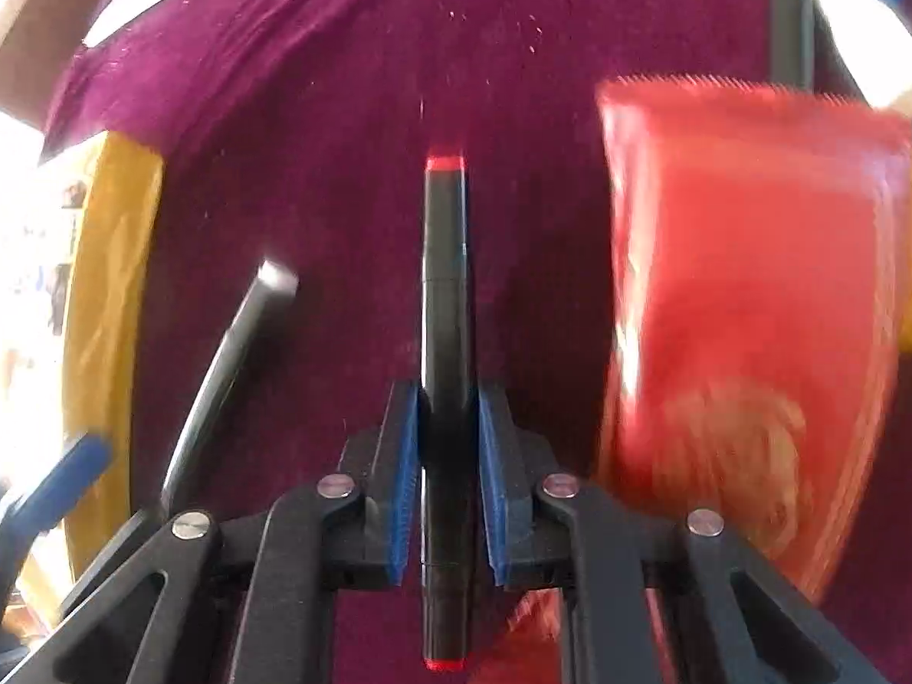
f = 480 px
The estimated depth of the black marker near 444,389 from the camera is 10 centimeters.
